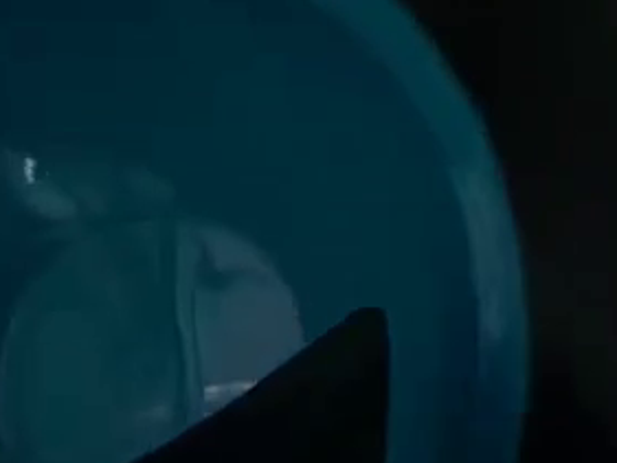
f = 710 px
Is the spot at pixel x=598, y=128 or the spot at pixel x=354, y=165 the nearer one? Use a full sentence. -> The nearer to the camera, of the spot at pixel x=598, y=128 and the spot at pixel x=354, y=165, is the spot at pixel x=354, y=165.
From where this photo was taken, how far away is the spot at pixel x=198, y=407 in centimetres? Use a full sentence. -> From where the picture was taken, the spot at pixel x=198, y=407 is about 14.4 centimetres away.
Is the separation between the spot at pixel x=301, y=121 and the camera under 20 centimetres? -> Yes
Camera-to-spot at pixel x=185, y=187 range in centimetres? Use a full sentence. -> The spot at pixel x=185, y=187 lies at roughly 14.8 centimetres from the camera.
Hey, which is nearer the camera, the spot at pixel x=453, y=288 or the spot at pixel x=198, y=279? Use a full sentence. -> Of the spot at pixel x=453, y=288 and the spot at pixel x=198, y=279, the shallower in depth is the spot at pixel x=453, y=288.
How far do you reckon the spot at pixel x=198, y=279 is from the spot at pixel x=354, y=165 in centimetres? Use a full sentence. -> Between the spot at pixel x=198, y=279 and the spot at pixel x=354, y=165, the distance is 4.4 centimetres.
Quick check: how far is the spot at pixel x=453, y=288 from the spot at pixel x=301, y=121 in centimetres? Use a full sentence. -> The actual distance between the spot at pixel x=453, y=288 and the spot at pixel x=301, y=121 is close to 4.3 centimetres.
